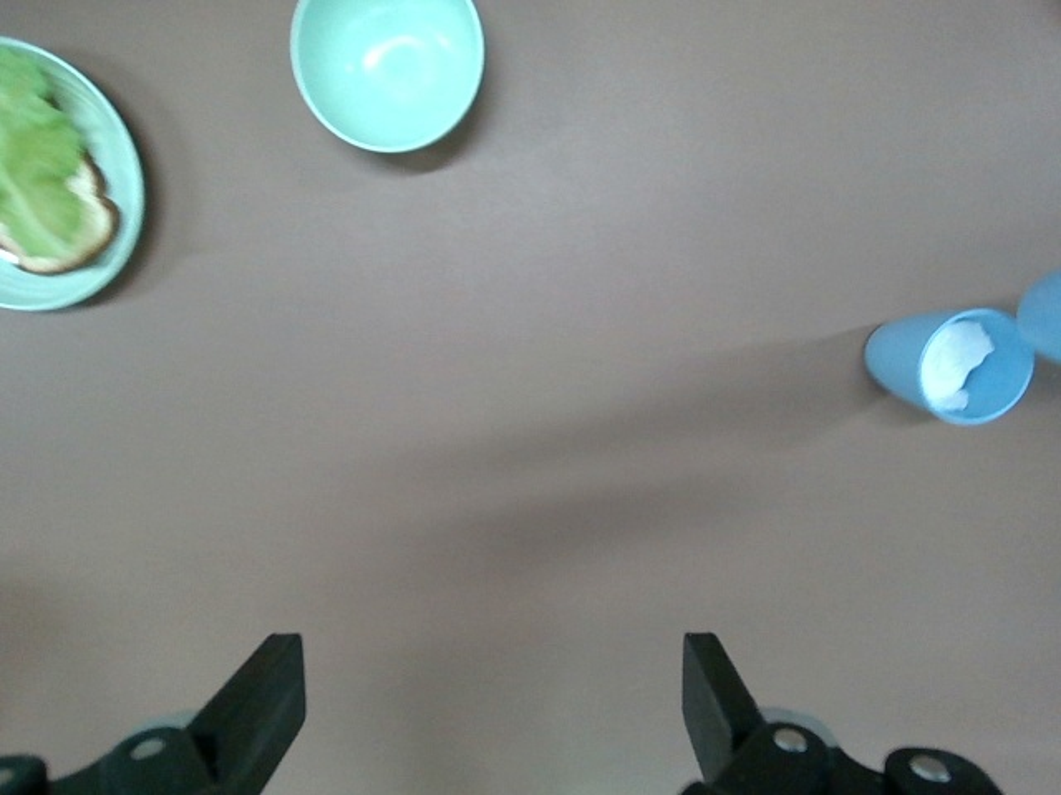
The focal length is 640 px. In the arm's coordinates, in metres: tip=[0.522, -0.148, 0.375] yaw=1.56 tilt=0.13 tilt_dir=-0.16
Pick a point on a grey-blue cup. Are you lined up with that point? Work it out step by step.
Grey-blue cup: pixel (962, 366)
Where the gripper would land: (531, 380)
Gap right in the picture ≈ 0.317 m
Gap up in the picture ≈ 0.016 m
Picture right, in the arm's axes = (cos(yaw), sin(yaw)) = (cos(1.56), sin(1.56)) = (0.011, 1.000)
Picture up, in the arm's axes = (-sin(yaw), cos(yaw)) = (-1.000, 0.011)
Move = gap right × picture right + gap up × picture up = 0.317 × (0.011, 1.000) + 0.016 × (-1.000, 0.011) = (-0.013, 0.317) m
Target = tip + move = (0.522, -0.148) + (-0.013, 0.317) = (0.509, 0.169) m
Distance to move = √((-0.013)² + 0.317²) = 0.317 m
Lined up (within 0.02 m)? 0.317 ≥ 0.02, so no
